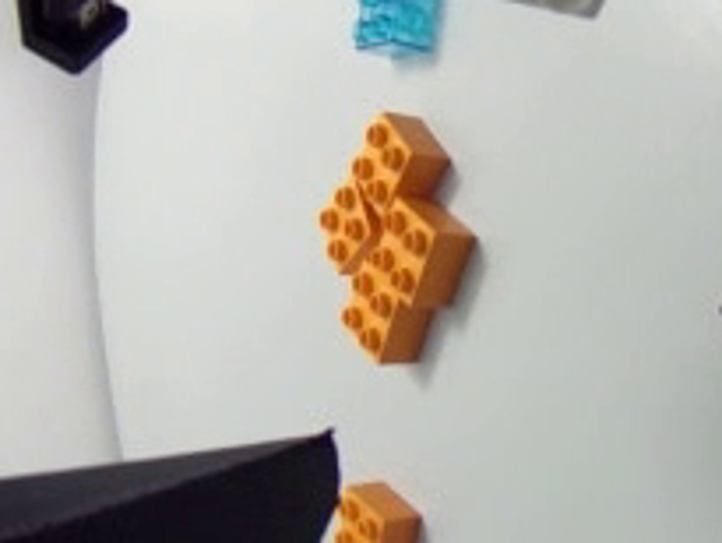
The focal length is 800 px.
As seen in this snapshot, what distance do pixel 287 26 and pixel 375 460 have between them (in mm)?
253

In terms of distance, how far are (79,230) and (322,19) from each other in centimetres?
61.0

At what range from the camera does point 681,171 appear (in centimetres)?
21.4

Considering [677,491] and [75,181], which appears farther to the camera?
[75,181]

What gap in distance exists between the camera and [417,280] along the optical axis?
29.4cm

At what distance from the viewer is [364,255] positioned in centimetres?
33.6

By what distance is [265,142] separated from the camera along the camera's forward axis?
1.535 ft

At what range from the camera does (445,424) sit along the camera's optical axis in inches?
12.17

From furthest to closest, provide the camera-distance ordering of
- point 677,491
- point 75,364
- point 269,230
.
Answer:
point 75,364 → point 269,230 → point 677,491

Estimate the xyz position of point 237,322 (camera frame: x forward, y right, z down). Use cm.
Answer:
(49.6, -7.8, 3.1)

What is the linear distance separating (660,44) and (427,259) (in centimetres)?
11.4

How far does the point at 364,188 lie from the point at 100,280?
0.608 metres

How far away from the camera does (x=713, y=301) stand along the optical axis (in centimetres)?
20.4

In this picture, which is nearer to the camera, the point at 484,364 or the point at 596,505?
the point at 596,505

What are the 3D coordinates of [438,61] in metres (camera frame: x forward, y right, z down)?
(0.321, 0.030, -0.086)

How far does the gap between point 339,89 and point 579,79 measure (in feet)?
0.547

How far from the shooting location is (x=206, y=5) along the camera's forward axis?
59.4cm

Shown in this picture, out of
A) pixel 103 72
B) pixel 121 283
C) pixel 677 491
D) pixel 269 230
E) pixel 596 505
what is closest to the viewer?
pixel 677 491

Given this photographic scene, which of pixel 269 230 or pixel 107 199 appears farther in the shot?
pixel 107 199

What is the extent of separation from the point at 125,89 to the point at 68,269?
222 mm

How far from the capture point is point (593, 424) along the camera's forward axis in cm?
24.2

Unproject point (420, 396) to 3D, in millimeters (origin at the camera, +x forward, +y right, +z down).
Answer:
(323, 23, 51)

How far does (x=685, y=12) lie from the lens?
0.701 feet
